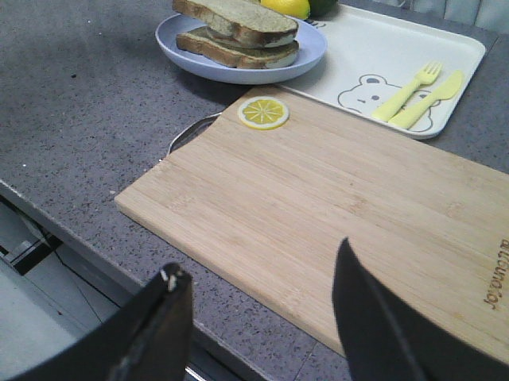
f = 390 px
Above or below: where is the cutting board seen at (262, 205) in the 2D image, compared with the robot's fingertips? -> above
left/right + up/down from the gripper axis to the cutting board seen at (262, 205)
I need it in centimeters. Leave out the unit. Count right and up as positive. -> 0.5, -7.3
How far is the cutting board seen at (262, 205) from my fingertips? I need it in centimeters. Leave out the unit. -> 23.6
